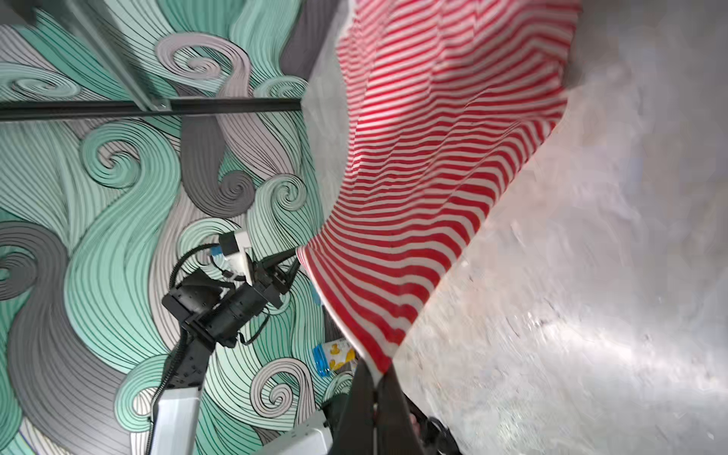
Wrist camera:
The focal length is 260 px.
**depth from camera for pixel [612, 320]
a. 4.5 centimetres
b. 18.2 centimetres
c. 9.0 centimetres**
b. 18.2 centimetres

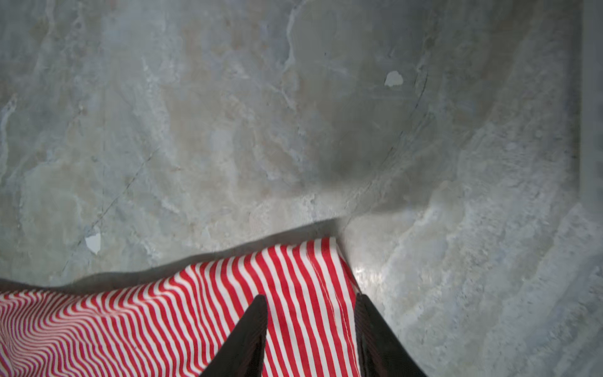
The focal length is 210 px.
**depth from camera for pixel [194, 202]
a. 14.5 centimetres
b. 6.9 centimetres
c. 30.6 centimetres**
a. 14.5 centimetres

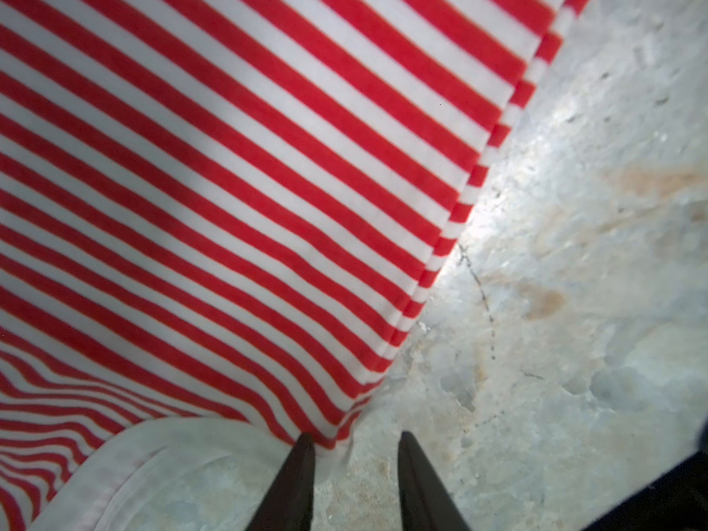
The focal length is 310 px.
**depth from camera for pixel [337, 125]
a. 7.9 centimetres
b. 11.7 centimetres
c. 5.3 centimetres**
a. 7.9 centimetres

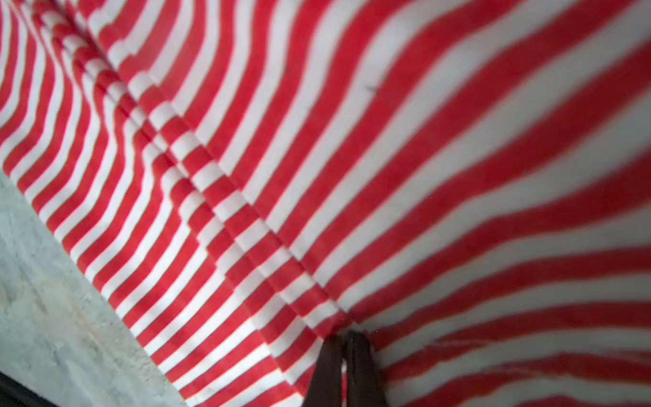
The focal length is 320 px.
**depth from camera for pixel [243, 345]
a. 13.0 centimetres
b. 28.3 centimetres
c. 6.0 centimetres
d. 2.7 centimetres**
a. 13.0 centimetres

